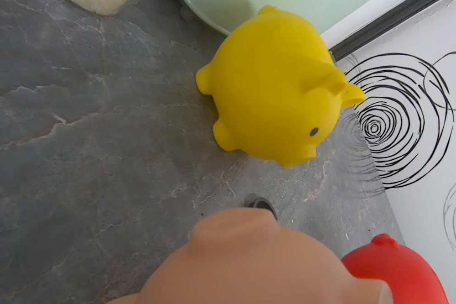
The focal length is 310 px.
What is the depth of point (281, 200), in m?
0.31
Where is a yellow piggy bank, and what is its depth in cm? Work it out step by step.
Pixel: (271, 78)
Opposite edges: (225, 149), (321, 39)
Span in pixels = √((321 − 225)² + (149 − 39)²) = 146 px
True span ≈ 11.2 cm
Depth = focal length × true span ÷ span in pixels = 310 × 11.2 ÷ 146 = 23.8 cm
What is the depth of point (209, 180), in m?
0.24
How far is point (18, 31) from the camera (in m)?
0.16
